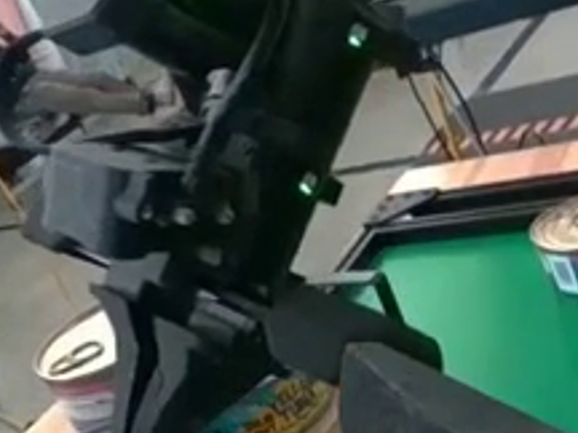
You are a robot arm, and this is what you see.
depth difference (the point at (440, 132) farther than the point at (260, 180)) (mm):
989
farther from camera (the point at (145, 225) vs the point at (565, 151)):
point at (565, 151)
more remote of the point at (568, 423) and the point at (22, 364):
point at (22, 364)
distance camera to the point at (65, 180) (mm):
304
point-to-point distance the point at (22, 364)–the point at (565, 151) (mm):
2511
